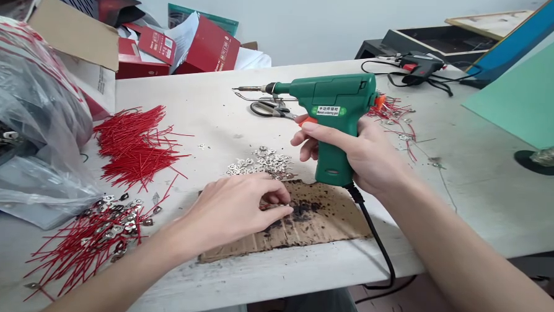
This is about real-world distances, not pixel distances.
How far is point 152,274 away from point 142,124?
323 mm

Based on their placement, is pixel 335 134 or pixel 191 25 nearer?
pixel 335 134

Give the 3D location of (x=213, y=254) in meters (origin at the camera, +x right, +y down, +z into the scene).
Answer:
(-0.074, 0.151, 0.217)

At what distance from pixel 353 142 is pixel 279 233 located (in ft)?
0.534

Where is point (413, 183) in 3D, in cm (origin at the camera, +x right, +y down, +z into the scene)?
(12.2, 3.4, 20.1)

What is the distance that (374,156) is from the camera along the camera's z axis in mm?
195

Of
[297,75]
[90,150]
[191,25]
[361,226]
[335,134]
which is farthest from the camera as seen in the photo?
[191,25]

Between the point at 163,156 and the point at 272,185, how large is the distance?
0.199m

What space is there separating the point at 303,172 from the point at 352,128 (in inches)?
4.86

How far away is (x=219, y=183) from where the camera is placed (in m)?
0.217

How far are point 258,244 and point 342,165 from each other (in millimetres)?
155

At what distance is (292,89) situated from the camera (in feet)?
0.787

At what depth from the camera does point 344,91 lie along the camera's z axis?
0.691ft

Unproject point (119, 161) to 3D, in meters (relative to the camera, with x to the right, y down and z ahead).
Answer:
(-0.251, 0.011, 0.282)

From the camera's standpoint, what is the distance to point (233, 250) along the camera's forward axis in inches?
8.75

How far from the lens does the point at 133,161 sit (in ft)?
0.927

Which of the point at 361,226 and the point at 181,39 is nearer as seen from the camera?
the point at 361,226

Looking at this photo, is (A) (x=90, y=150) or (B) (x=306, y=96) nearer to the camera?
(B) (x=306, y=96)

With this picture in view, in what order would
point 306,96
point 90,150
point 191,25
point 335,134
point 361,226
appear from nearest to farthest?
point 335,134 < point 306,96 < point 361,226 < point 90,150 < point 191,25

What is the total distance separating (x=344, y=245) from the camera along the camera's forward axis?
0.249m

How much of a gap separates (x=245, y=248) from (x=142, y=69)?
0.959 m

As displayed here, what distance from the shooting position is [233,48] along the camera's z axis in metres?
0.945

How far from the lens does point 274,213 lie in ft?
0.720
